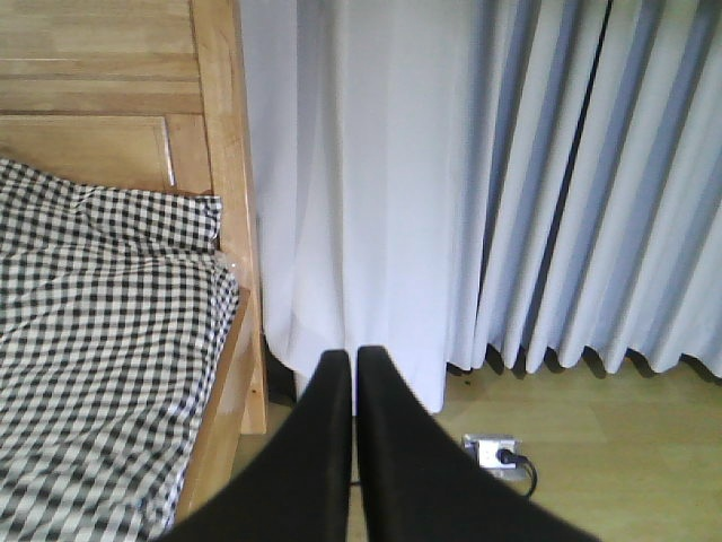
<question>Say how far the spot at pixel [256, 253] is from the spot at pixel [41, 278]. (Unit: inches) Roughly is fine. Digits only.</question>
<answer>15</answer>
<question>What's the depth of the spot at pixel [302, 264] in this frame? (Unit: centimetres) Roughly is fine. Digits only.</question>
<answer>114</answer>
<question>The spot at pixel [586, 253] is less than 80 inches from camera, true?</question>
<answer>yes</answer>
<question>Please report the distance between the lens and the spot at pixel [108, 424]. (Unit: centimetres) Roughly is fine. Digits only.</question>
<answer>62</answer>
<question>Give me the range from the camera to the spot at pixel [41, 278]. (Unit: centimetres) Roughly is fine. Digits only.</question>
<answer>81</answer>
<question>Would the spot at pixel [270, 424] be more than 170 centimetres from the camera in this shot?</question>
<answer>no</answer>
